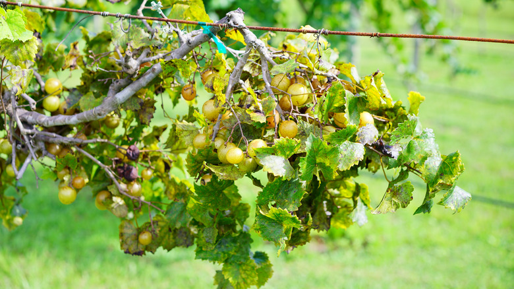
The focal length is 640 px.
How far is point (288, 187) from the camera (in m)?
0.719
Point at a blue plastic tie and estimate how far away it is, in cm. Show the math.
Pixel: (213, 37)
Edges: (200, 22), (225, 53)
Span in the image = sqrt((225 - 200)^2 + (53 - 22)^2) = 40 px
Real span ≈ 4.8 cm
Depth = focal length * real span / span in the image = 640 * 4.8 / 40 = 76.8 cm
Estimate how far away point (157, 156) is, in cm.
99.1
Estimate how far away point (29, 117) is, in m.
0.914
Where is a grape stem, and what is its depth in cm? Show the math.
Pixel: (115, 180)
Edges: (76, 146), (163, 212)
Span in the image = sqrt((163 - 76)^2 + (212 - 146)^2) = 109 px
Real span ≈ 15.4 cm
Depth = focal length * real span / span in the image = 640 * 15.4 / 109 = 90.4 cm
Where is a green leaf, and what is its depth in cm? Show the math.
Pixel: (439, 176)
Edges: (415, 214), (457, 151)
Span in the image = sqrt((457 - 415)^2 + (214 - 151)^2) = 76 px
Real span ≈ 8.6 cm
Depth = focal length * real span / span in the image = 640 * 8.6 / 76 = 72.4 cm
